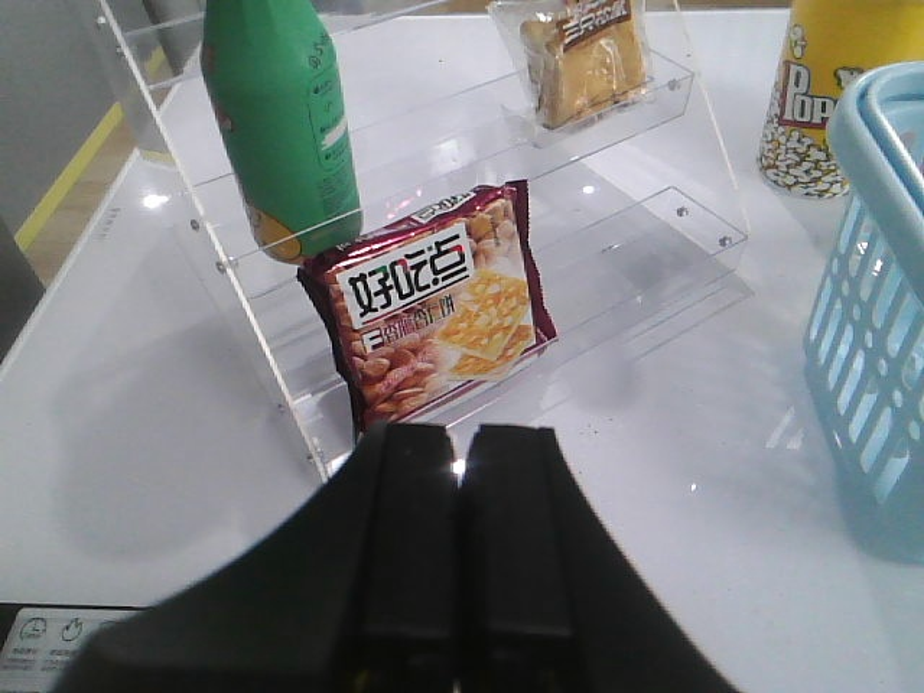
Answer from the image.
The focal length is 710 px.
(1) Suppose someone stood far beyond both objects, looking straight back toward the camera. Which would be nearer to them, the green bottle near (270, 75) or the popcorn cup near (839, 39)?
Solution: the popcorn cup
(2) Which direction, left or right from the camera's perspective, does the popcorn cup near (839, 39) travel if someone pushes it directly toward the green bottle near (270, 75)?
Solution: left
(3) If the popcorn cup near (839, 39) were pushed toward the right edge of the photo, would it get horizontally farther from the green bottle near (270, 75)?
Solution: yes
